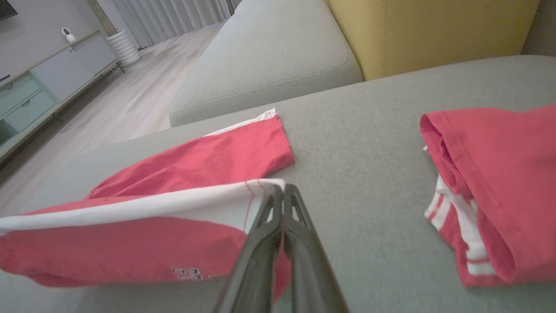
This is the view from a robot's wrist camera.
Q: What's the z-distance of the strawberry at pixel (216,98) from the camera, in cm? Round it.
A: not visible
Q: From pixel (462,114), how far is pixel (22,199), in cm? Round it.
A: 203
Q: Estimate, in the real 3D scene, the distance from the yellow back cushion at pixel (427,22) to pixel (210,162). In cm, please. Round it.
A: 47
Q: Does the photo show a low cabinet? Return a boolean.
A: true
